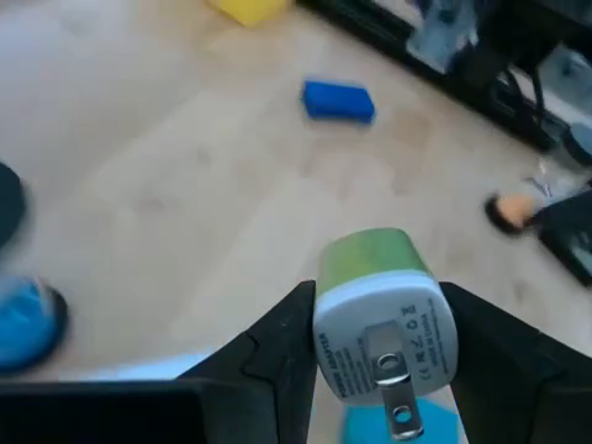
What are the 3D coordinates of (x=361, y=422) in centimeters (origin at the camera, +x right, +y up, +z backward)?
(3.2, -9.8, -19.2)

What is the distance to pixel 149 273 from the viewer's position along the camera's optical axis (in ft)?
0.732

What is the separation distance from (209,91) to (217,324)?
0.618ft

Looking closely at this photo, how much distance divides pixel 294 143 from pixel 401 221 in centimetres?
10.3

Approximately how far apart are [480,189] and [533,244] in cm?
6.8

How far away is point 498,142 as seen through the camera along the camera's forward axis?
0.415 m

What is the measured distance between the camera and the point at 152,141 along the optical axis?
0.903ft

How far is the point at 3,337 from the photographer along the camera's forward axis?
0.556 ft

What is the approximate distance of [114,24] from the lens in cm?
33.1

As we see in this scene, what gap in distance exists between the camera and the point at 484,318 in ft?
0.254

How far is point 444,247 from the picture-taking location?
0.986 ft

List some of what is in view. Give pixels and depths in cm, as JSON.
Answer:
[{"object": "green-and-white plug", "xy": [375, 313], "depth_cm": 8.2}]

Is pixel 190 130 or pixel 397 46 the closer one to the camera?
pixel 190 130

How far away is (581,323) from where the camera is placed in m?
0.298

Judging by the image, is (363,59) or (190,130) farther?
(363,59)

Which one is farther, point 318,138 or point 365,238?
point 318,138

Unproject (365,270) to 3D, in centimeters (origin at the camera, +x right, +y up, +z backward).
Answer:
(1.6, -1.1, -8.8)

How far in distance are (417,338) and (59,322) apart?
0.170 metres
